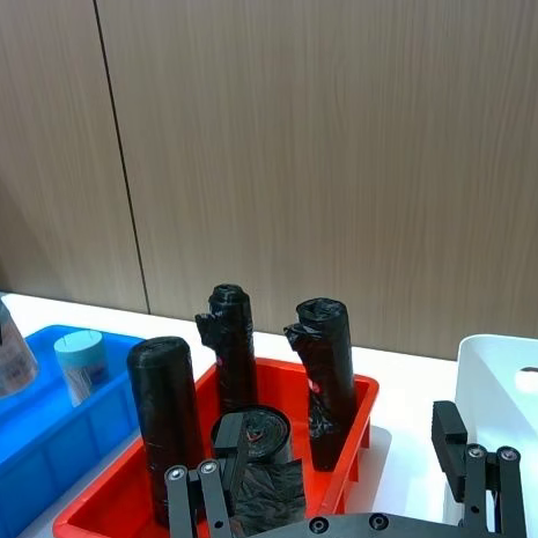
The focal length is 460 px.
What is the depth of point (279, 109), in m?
0.575
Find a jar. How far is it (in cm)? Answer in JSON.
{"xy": [2, 369], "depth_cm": 35.1}
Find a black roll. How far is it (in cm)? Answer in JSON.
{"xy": [160, 365], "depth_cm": 32.5}
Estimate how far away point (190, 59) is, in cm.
58.6
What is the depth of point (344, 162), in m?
0.575
